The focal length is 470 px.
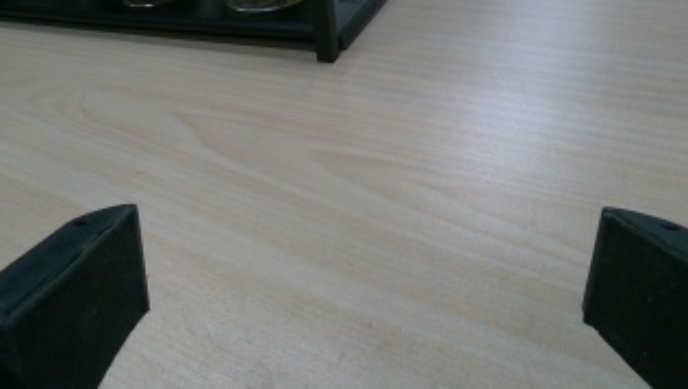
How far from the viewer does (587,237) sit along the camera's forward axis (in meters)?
0.160

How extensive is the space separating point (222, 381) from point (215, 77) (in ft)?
0.594

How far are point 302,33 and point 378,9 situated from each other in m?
0.071

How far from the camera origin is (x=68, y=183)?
0.203 meters

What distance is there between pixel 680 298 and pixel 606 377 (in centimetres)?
6.4

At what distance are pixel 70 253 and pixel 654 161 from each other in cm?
19.7

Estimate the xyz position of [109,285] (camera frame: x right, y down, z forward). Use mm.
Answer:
(-40, 15, 77)

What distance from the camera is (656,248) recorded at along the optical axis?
0.252ft

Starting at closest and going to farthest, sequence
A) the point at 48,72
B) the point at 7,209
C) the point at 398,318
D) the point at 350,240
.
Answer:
the point at 398,318
the point at 350,240
the point at 7,209
the point at 48,72

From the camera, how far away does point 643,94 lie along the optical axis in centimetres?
21.7

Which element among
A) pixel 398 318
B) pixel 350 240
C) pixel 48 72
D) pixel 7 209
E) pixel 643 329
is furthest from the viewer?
pixel 48 72

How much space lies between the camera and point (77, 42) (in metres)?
0.319

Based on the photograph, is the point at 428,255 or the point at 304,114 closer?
the point at 428,255

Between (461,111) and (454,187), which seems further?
(461,111)

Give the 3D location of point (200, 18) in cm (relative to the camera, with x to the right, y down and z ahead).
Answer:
(-8.9, -11.0, 28.8)

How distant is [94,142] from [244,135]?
7.7 centimetres

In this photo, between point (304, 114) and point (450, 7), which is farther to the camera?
point (450, 7)

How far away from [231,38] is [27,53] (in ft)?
0.485

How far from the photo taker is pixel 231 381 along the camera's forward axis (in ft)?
0.433

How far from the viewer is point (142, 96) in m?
0.255

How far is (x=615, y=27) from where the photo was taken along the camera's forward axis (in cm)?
26.6

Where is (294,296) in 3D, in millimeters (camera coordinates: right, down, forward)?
(-16, 33, 152)

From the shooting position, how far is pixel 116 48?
0.305 m
